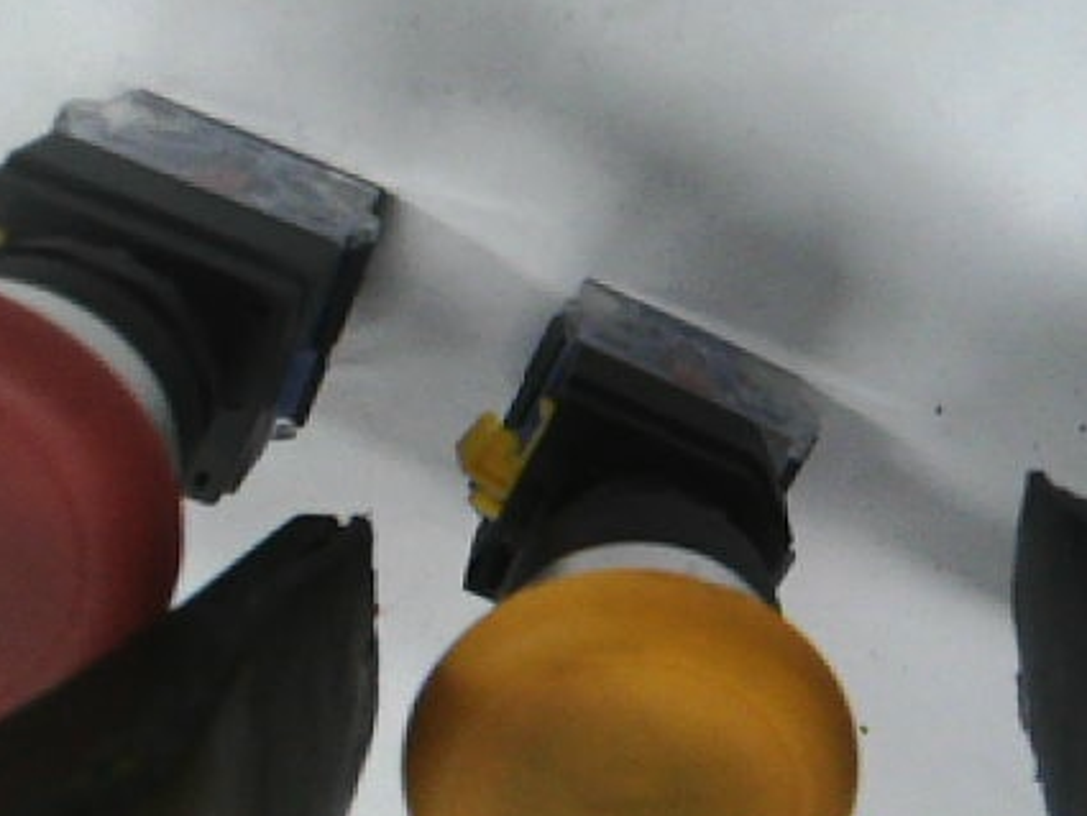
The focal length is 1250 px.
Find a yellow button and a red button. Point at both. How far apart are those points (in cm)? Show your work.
Yellow button: pixel (630, 743), depth ≈ 10.2 cm
Red button: pixel (24, 497), depth ≈ 9.3 cm
Difference across the image ≈ 4.9 cm
Depth difference = 10.2 - 9.3 = 0.9 cm
Total distance = √(difference across the image² + depth difference²) = √(4.9² + 0.9²) = 5.0 cm
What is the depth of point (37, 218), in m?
0.13
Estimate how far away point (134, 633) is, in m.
0.09
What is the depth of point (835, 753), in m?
0.10
